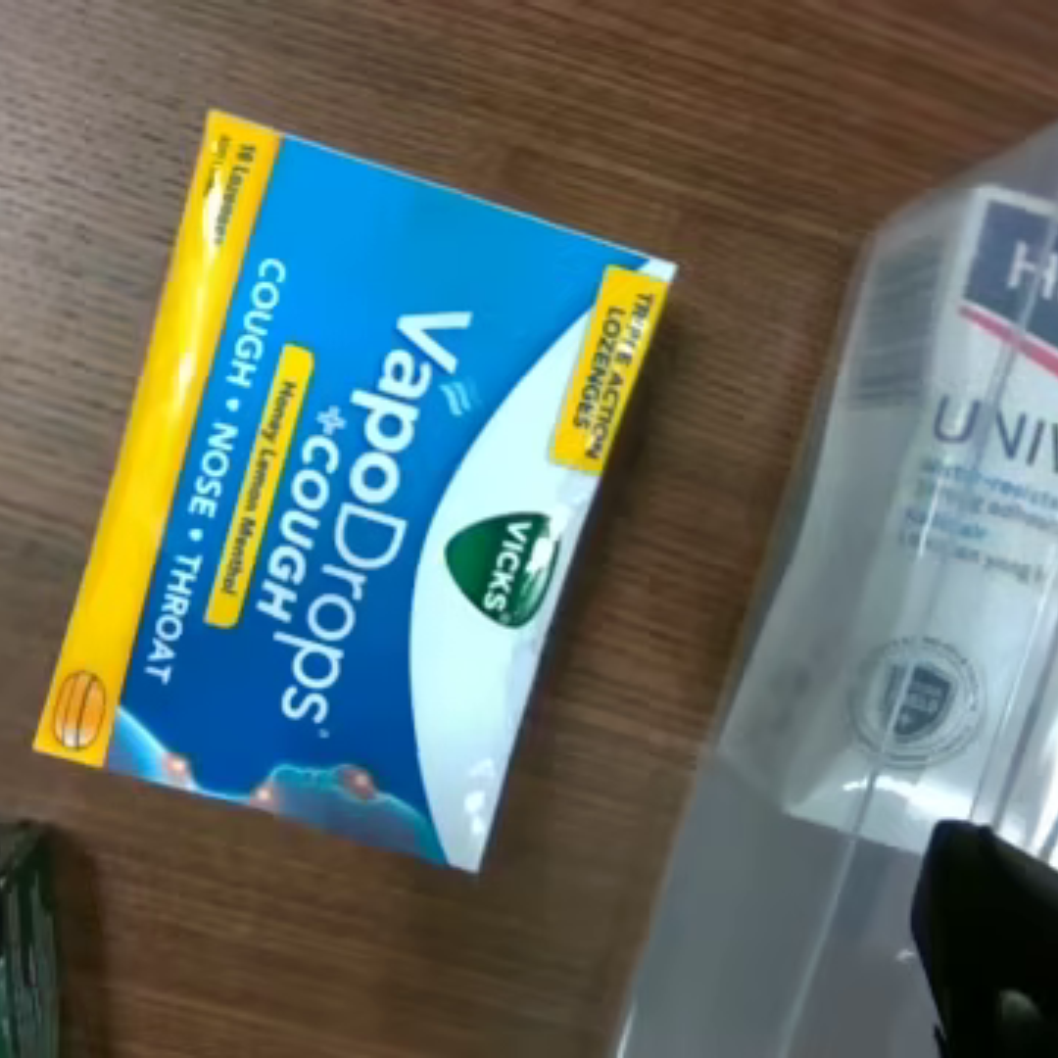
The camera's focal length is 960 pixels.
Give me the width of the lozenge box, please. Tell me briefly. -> Probably around 7 cm.
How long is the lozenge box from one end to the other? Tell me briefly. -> About 11 cm, I think.
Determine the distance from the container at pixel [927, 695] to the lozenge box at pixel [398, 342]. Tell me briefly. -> They're about 10 cm apart.
